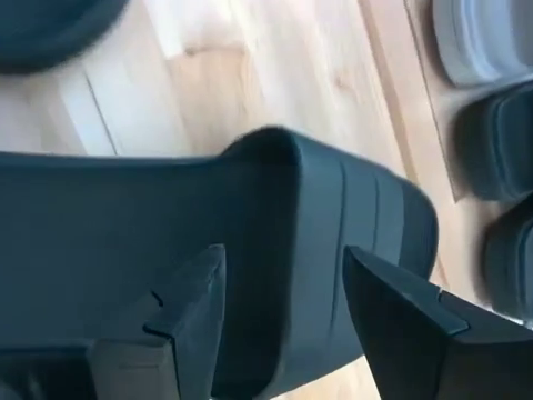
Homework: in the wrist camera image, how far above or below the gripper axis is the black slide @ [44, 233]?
1 millimeter up

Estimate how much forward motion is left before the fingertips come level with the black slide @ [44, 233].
17 millimeters

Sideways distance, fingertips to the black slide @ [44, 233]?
86 millimeters left

